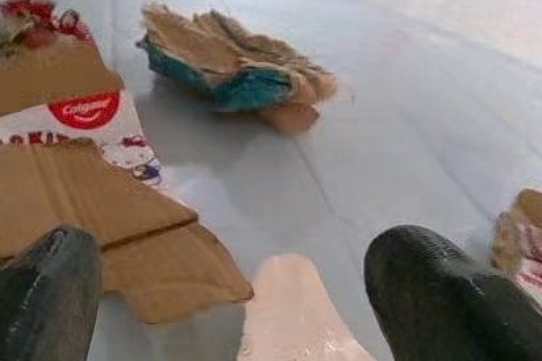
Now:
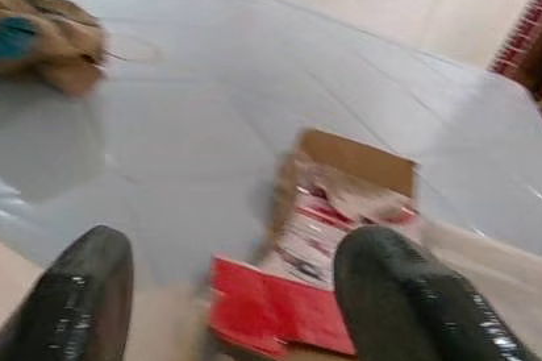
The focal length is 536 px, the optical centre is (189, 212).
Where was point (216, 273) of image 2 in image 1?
hidden
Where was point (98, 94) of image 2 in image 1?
[308, 133]
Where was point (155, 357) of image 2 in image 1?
out of view
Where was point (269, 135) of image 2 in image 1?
[471, 188]
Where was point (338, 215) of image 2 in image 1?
out of view
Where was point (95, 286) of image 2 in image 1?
on the gripper
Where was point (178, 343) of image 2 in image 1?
out of view
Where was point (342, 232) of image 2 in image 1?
out of view
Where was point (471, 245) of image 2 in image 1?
out of view
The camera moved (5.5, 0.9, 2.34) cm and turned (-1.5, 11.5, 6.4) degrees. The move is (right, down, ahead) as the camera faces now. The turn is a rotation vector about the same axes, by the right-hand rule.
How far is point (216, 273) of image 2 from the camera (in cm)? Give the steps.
Match in image 1: hidden, so can't triangulate
Depth by eye ≈ 20.5 cm
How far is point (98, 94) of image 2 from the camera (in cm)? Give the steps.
Match in image 1: (308, 133)
Lens distortion: small
Corrected for the turn = (308, 133) rotated by (1.5, -11.5, -6.4) degrees = (189, 114)
Parallax in x = 189 - 98 = 91 px
Pixels from centre = 189 - 189 = 0 px
Depth = (focal length × move right - pixels from centre × move ahead) / parallax = (536 × 5.5 - 0 × 2.34) / 91 = (2948 - 0) / 91 = 2948 / 91 = 32.4 cm
